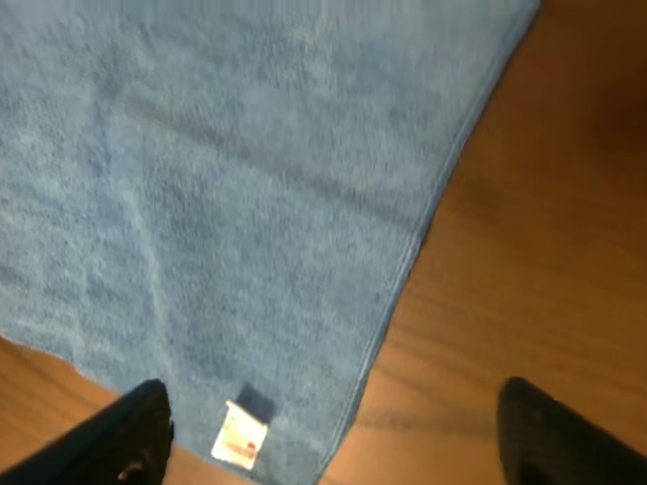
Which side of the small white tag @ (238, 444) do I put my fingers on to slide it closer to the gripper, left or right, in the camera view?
Left
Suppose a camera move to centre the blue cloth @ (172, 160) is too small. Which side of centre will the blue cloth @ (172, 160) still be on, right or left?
Left
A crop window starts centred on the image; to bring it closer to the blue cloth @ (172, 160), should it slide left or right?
Left
